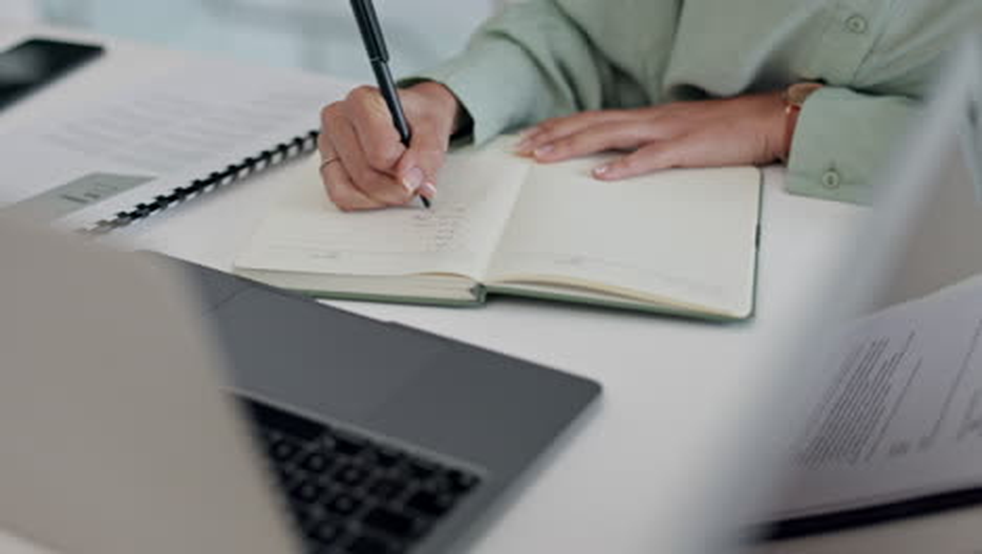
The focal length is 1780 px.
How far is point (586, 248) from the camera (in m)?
0.95
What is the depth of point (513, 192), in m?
1.03
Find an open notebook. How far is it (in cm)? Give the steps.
Position in the image: (525, 238)
Edge pixels: (252, 238), (756, 238)
Span in the image = 756 − 252 = 504 px
Actual span ≈ 27.5 cm
Distance = focal length × actual span / span in the image = 1780 × 27.5 / 504 = 97.1 cm
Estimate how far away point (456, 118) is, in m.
1.11
